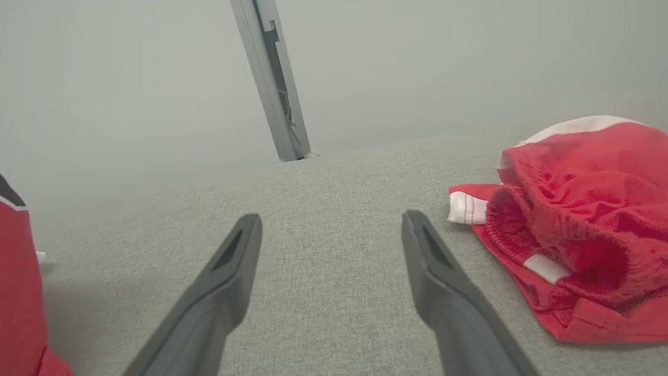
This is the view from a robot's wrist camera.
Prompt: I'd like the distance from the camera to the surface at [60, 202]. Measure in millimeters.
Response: 775

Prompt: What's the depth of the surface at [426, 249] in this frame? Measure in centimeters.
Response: 8.9

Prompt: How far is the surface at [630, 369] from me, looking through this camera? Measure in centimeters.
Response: 15.9

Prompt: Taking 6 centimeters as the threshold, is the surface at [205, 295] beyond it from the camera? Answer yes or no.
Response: yes

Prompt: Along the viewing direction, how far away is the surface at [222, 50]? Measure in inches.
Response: 24.8

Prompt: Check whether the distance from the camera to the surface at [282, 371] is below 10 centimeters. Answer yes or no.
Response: no

